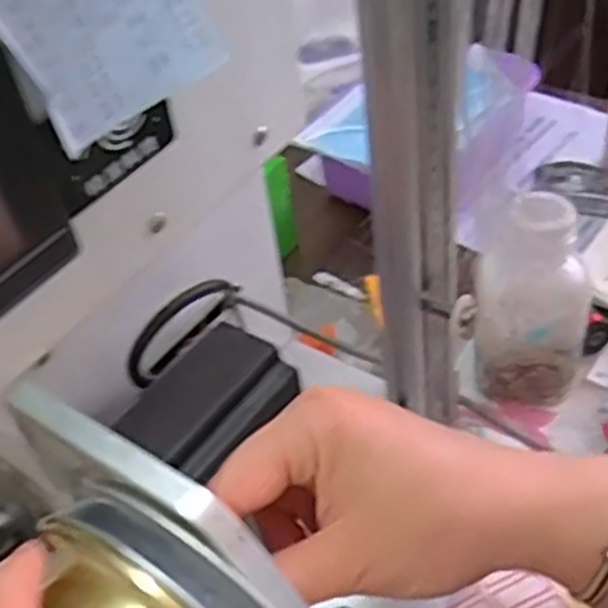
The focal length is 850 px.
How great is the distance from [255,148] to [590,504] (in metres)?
0.212

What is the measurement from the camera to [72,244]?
309 millimetres

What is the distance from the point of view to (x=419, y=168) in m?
0.343

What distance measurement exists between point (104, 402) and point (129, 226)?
10.8 cm

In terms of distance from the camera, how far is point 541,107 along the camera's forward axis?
723 millimetres

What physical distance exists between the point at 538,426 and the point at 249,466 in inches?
10.67

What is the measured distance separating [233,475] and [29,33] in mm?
156

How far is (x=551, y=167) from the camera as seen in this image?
2.125ft

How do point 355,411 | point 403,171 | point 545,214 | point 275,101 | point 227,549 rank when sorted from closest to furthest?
point 227,549
point 355,411
point 403,171
point 275,101
point 545,214

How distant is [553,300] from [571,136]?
25.0 cm

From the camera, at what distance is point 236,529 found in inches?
9.98

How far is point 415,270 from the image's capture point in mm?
376

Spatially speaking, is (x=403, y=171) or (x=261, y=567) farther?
(x=403, y=171)

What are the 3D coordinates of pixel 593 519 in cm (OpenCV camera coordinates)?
(9.6, 7.1, 27.9)

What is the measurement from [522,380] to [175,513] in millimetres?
315

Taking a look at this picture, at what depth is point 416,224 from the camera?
1.176ft

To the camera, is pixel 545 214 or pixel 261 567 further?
pixel 545 214

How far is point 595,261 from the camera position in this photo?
559 mm

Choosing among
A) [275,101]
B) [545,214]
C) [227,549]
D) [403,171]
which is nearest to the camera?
[227,549]

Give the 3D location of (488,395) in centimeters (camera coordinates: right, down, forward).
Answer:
(11.4, 5.7, 52.3)

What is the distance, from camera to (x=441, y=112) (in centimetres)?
34.2

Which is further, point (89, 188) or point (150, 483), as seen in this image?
point (89, 188)

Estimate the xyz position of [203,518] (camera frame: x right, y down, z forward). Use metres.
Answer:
(-0.030, 0.063, 0.251)
